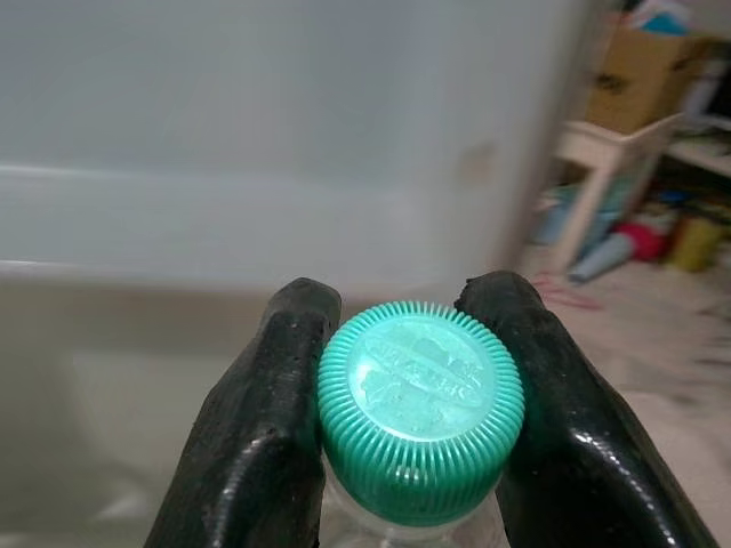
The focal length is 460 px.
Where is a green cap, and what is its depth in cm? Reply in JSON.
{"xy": [419, 388], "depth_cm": 6.6}
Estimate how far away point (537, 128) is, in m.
0.138
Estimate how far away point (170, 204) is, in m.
0.205
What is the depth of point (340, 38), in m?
0.187
